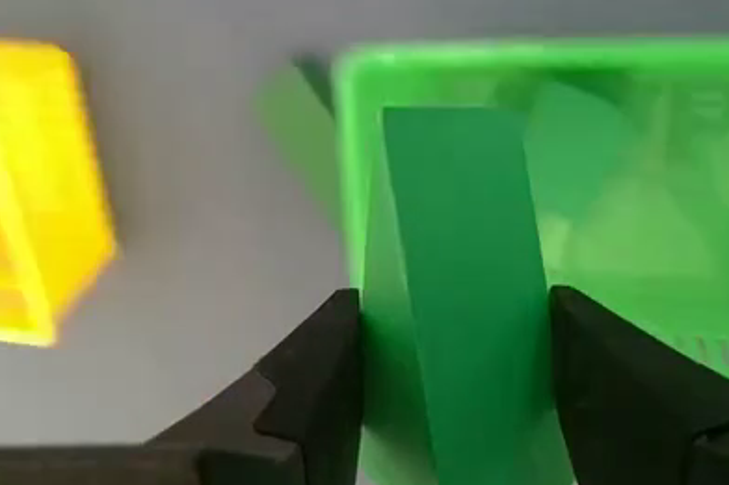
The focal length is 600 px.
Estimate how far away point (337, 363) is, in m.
0.075
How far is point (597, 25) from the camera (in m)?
0.186
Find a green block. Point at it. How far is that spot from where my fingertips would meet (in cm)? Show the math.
Where the fingertips would meet: at (454, 318), depth ≈ 11.0 cm
Green block: at (462, 450), depth ≈ 8.2 cm
Forward = object depth - fingertip depth = 8.2 - 11.0 = -2.8 cm
Right of the fingertips ≈ -0.1 cm
Down from the fingertips ≈ 1.3 cm
Distance = sqrt(forward^2 + right^2 + down^2) = sqrt((-2.8)^2 + (-0.1)^2 + 1.3^2) = 3.1 cm
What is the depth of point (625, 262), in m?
0.205
